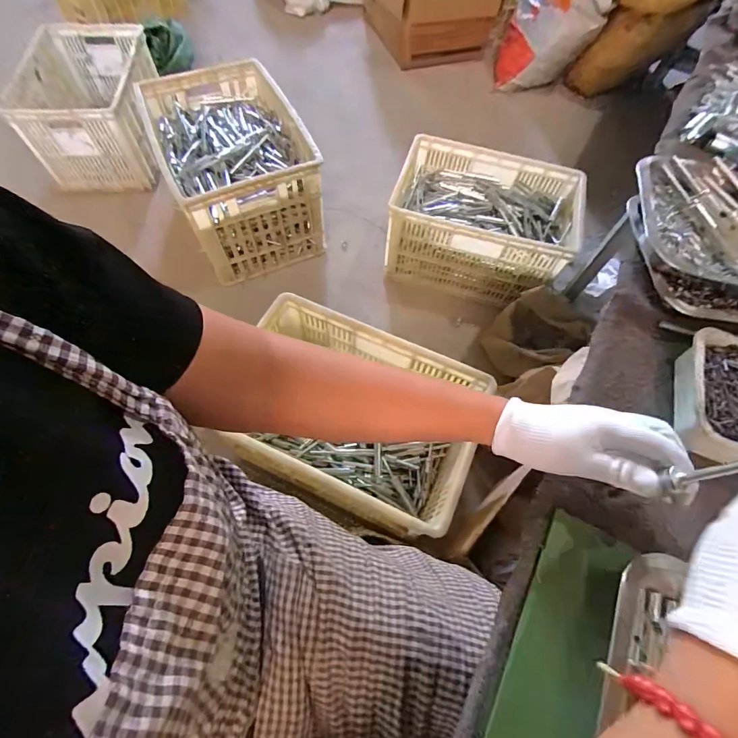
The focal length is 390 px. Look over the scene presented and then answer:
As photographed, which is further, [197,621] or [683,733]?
[197,621]

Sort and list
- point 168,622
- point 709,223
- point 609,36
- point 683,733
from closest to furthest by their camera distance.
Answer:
point 683,733 < point 168,622 < point 709,223 < point 609,36

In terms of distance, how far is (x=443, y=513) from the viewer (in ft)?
2.087

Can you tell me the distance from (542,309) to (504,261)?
0.165 m

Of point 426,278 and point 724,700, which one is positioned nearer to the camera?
point 724,700

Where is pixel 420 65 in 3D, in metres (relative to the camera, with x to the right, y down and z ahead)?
(0.217, -1.277, 1.642)

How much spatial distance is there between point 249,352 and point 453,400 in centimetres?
17.6

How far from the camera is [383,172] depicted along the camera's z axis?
1.407 metres

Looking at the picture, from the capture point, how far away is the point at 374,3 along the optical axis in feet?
5.295

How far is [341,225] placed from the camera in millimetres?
1241

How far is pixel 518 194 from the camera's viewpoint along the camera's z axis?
1.087 m

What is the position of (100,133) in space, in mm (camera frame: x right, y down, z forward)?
(-730, -640, 1059)

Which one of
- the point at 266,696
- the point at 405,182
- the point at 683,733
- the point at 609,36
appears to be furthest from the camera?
the point at 609,36

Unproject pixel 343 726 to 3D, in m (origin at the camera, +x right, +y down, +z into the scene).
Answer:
(-0.025, 0.354, 0.387)

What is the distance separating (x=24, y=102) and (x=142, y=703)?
5.057 feet

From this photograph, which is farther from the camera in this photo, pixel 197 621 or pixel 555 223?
pixel 555 223

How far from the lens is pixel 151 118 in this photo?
1041 millimetres

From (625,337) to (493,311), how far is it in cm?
62.9

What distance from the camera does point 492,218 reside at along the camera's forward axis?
3.402 feet

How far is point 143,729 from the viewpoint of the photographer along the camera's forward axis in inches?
6.49

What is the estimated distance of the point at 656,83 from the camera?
156.2 cm

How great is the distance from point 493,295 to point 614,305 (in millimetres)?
665

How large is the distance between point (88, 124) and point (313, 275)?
695 millimetres
